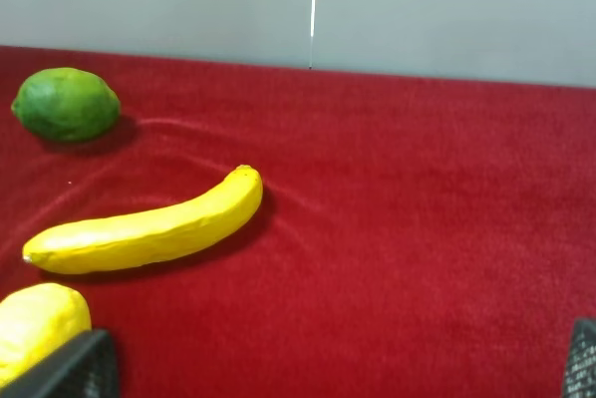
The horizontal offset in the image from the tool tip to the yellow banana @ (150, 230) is 12.5 centimeters to the left.
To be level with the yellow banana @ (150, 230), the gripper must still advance 30.6 centimeters.
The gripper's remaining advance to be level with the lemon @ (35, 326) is 20.6 centimeters.
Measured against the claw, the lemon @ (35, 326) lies left.
